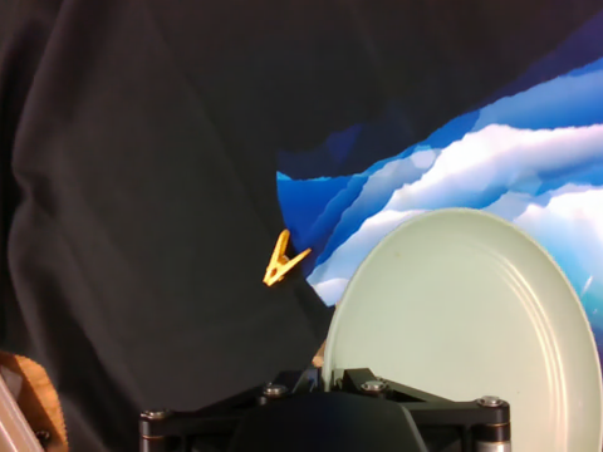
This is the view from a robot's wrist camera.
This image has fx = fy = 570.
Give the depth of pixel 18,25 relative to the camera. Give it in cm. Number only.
55.9

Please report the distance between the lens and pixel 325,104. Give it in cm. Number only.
47.4

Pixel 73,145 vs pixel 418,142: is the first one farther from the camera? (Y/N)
Y

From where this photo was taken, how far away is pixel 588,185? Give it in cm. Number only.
41.4

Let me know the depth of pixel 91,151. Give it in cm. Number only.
57.8

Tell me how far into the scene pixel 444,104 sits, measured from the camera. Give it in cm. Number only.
43.7

